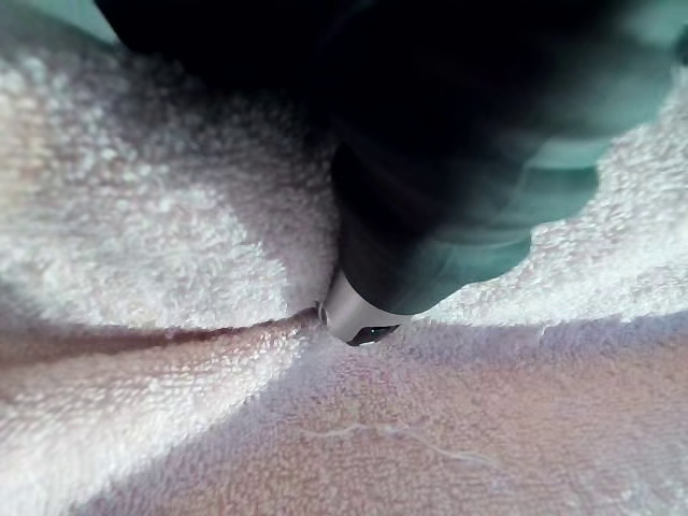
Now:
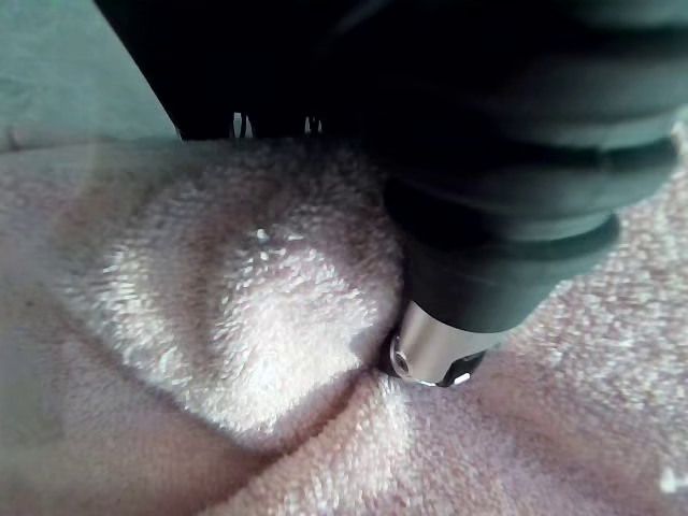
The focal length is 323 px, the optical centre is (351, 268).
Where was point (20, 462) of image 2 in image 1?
out of view
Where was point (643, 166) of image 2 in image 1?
on the gripper
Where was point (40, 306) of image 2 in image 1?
out of view
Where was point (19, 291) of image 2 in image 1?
out of view
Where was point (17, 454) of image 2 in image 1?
out of view
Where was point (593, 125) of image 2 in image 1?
on the gripper
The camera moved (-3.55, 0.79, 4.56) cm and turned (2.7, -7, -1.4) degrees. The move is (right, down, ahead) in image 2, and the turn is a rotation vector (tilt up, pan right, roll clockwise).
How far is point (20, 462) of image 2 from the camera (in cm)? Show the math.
In image 1: out of view, so can't triangulate
Depth ≈ 7.2 cm
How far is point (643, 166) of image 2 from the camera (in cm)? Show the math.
In image 1: it moves with the camera, so can't triangulate
Depth ≈ 6.5 cm
